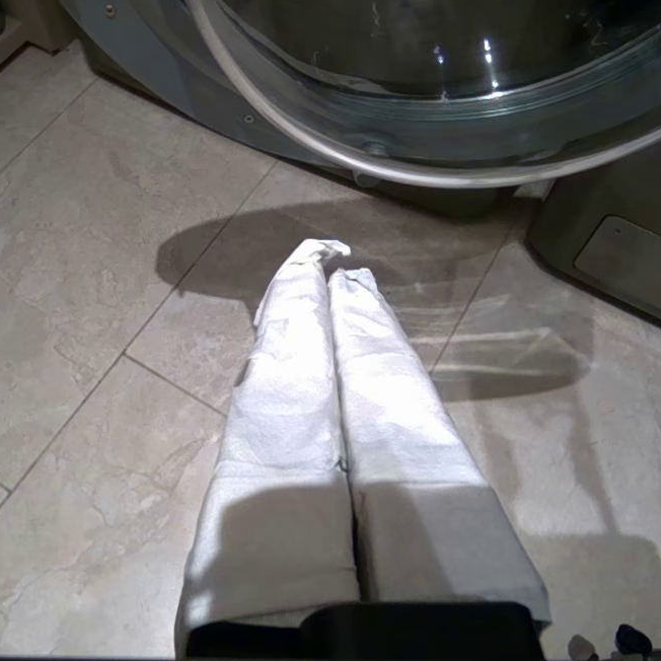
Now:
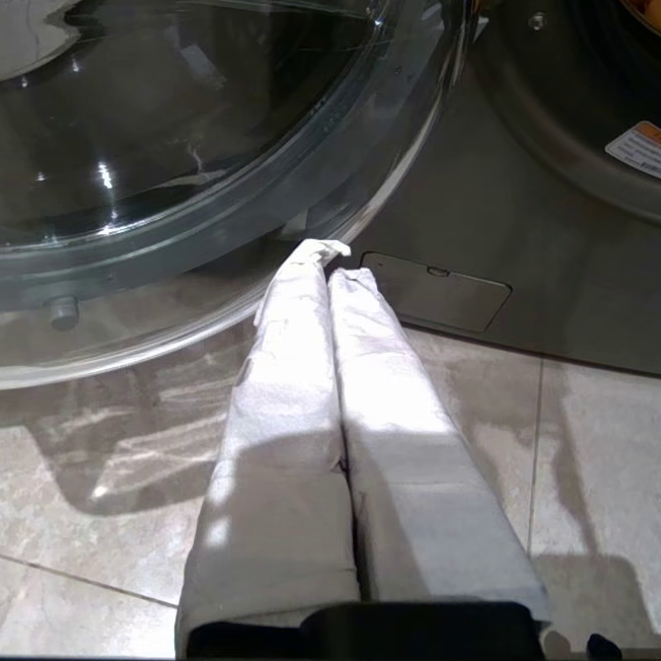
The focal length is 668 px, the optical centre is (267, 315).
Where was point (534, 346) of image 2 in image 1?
out of view
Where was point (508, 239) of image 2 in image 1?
out of view
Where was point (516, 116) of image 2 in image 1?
out of view
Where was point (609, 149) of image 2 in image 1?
out of view
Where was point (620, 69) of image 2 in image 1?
out of view
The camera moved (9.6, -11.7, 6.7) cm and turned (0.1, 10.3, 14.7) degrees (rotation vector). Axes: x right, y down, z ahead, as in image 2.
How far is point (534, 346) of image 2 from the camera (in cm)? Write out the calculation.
Match in image 1: out of view, so can't triangulate
Estimated depth ~ 80.6 cm
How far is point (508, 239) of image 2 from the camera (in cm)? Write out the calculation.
Match in image 1: out of view, so can't triangulate
Estimated depth ~ 65.1 cm
